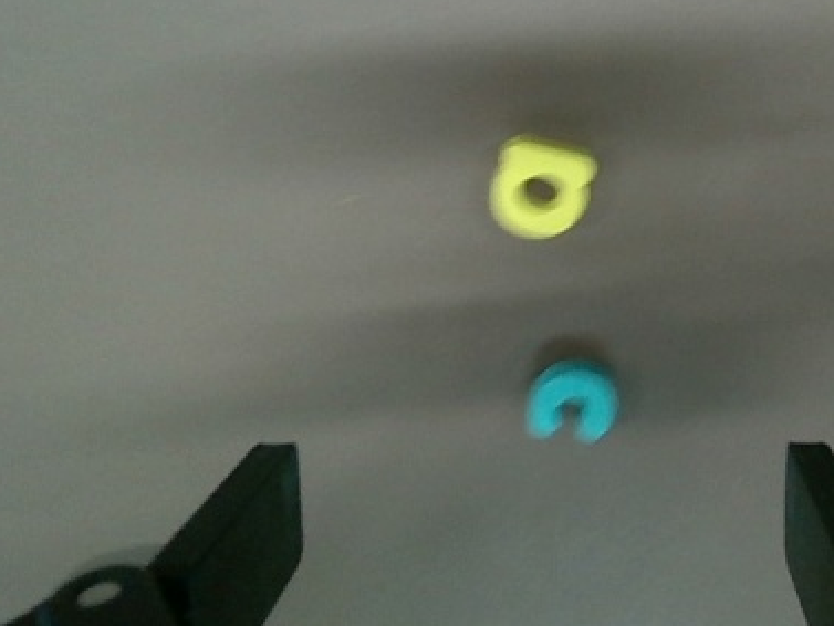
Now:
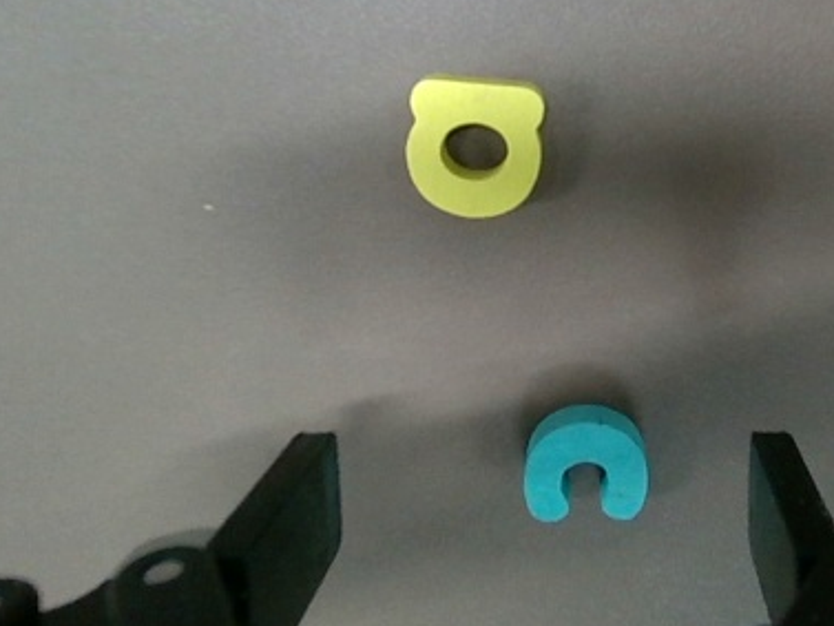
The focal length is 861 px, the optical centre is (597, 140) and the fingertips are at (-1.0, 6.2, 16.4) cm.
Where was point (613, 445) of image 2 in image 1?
[592, 390]
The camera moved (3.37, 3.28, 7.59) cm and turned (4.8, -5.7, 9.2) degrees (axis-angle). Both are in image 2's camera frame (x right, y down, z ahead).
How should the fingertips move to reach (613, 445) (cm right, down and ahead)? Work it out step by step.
In image 1: (592, 390)
Lens distortion: small
Corrected for the turn = (592, 390) rotated by (-4.8, 5.7, -9.2) degrees = (726, 463)
Shift in x = 726 - 613 = 113 px
Pixels from centre = 726 - 597 = 129 px
Depth = (focal length * move right - pixels from centre * move ahead) / shift = (861 * 3.37 - 129 * 7.59) / 113 = (2901.57 - 979.11) / 113 = 1922.46 / 113 = 17.0 cm
Right of the camera = (x - centre x) * depth / focal length = (613 - 597) * 17.0 / 861 = 0.3 cm
Down from the camera = (y - centre y) * depth / focal length = (445 - 140) * 17.0 / 861 = 6.0 cm
Offset = (right, down, depth) - fingertips = (0.3, 6.0, 17.0) - (-1.0, 6.2, 16.4) = (1.3, -0.2, 0.6) cm
If I closed now, would that point be between the fingertips? maybe
